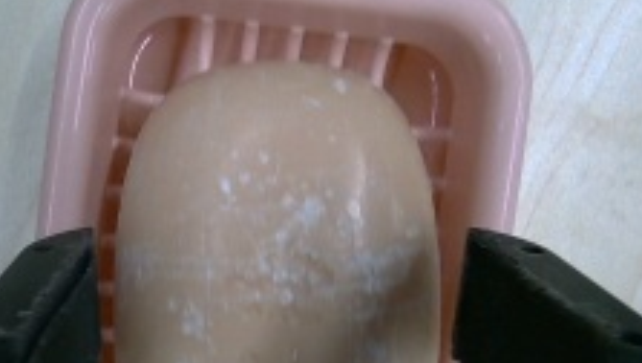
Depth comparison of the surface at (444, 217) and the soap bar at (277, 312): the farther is the surface at (444, 217).
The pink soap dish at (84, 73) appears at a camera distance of 0.110 m.
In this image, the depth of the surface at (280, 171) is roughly 0.080 m.
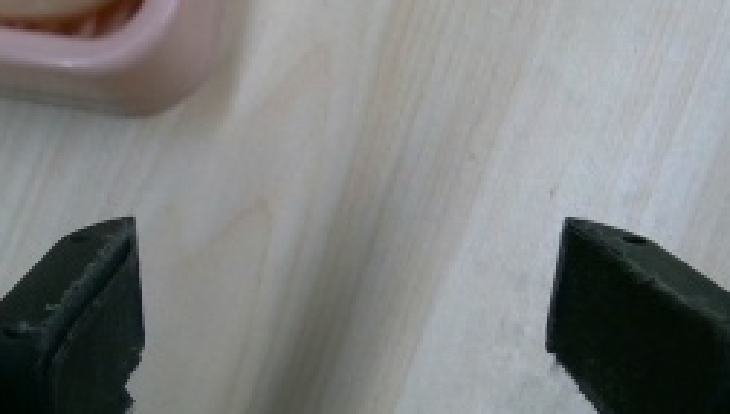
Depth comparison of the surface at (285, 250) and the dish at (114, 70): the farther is the surface at (285, 250).
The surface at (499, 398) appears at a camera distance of 0.157 m.
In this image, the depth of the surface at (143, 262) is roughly 0.151 m.
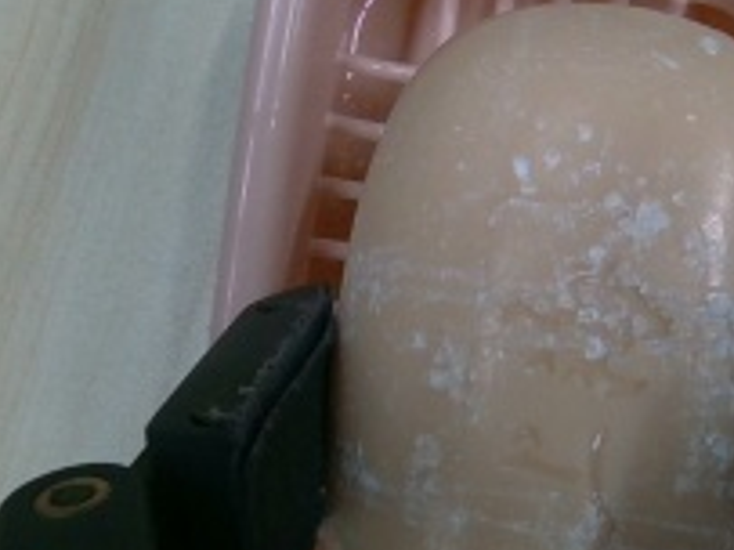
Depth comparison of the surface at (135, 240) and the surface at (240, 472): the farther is the surface at (135, 240).
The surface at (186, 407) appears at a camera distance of 0.073 m.
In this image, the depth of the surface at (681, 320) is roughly 0.072 m.
